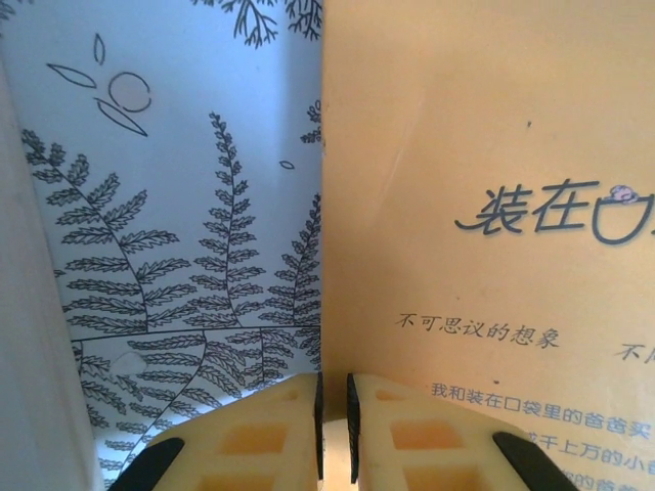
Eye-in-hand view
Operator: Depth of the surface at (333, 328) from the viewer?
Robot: About 0.09 m from the camera.
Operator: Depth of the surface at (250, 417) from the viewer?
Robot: About 0.07 m from the camera.
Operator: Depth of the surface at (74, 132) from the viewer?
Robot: About 0.07 m from the camera.
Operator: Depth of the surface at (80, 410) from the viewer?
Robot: About 0.09 m from the camera.
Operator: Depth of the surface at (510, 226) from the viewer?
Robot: About 0.09 m from the camera.
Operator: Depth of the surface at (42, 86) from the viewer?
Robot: About 0.07 m from the camera.
